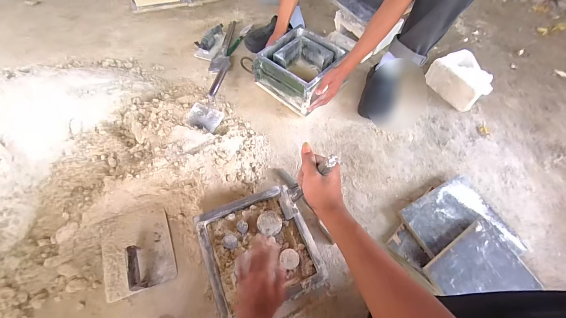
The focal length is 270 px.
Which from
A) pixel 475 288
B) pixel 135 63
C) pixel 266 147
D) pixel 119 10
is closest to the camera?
pixel 475 288

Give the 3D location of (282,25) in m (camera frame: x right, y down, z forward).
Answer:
(-0.001, -0.452, 0.902)

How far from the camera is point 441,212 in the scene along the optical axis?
0.737 meters

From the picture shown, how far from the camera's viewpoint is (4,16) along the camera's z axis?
1137 millimetres

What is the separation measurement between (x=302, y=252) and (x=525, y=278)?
1.864 feet

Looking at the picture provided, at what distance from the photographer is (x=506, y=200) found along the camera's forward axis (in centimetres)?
79.1

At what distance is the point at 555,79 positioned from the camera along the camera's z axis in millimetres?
1048

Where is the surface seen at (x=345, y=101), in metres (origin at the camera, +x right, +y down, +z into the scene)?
(0.220, -0.204, 0.939)

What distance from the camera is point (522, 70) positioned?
1.059 meters

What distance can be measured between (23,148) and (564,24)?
2042 millimetres

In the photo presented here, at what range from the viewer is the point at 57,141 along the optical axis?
2.361ft

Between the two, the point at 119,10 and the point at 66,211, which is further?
the point at 119,10

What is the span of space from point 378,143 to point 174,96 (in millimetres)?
704

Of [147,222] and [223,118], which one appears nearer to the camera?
[147,222]

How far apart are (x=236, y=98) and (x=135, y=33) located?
0.583 metres

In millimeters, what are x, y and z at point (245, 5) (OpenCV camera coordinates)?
(-173, -716, 1242)

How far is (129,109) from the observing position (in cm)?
84.7

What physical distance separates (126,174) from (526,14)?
1.766m

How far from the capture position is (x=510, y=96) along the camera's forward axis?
969mm

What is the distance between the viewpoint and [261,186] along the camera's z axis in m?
0.792

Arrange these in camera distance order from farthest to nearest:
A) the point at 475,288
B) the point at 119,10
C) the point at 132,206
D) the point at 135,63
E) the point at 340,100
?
1. the point at 119,10
2. the point at 135,63
3. the point at 340,100
4. the point at 132,206
5. the point at 475,288

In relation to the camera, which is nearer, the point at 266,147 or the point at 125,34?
the point at 266,147

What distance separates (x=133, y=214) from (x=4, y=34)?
1024 millimetres
